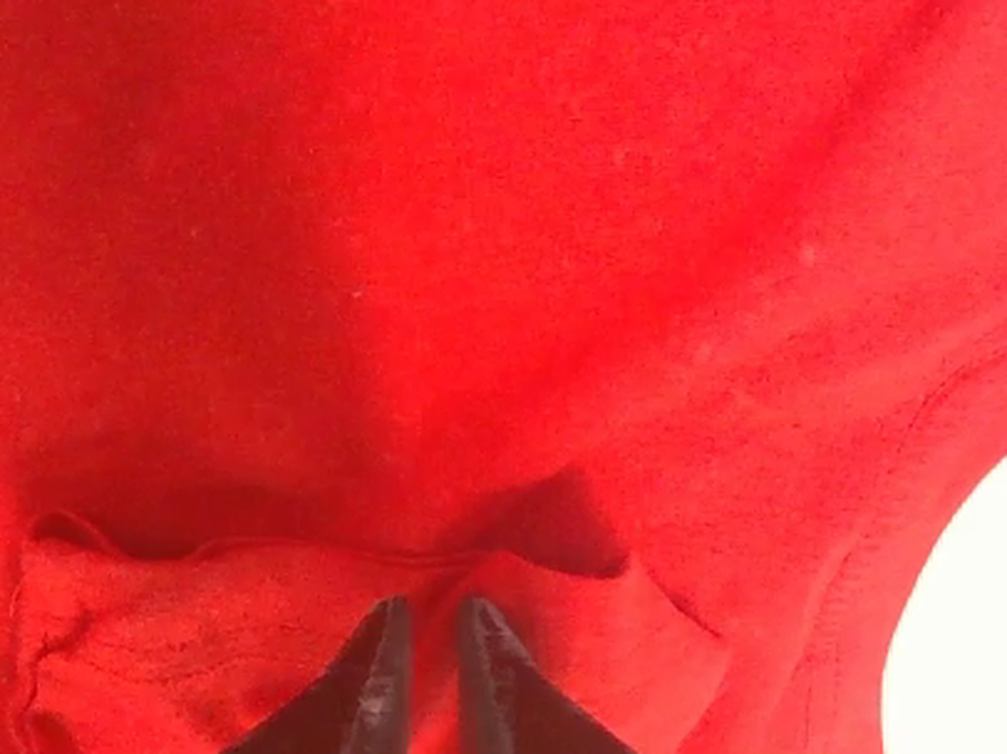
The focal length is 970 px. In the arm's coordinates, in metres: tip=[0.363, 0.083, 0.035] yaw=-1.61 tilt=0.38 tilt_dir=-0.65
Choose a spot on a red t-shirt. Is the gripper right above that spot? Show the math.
Red t-shirt: at (390, 197)
Spot straight below the gripper: (411, 564)
Gap right in the picture ≈ -0.001 m
Gap up in the picture ≈ 0.059 m
Picture right, in the arm's axes = (cos(yaw), sin(yaw)) = (cos(-1.61), sin(-1.61)) = (-0.039, -0.999)
Picture up, in the arm's axes = (-sin(yaw), cos(yaw)) = (0.999, -0.039)
Move = gap right · picture right + gap up · picture up = -0.001 · (-0.039, -0.999) + 0.059 · (0.999, -0.039) = (0.059, -0.001) m
Target = tip + move = (0.363, 0.083) + (0.059, -0.001) = (0.422, 0.082) m
Length of the move = √(0.059² + (-0.001)²) = 0.059 m
Lined up (within 0.02 m)? 0.059 ≥ 0.02, so no
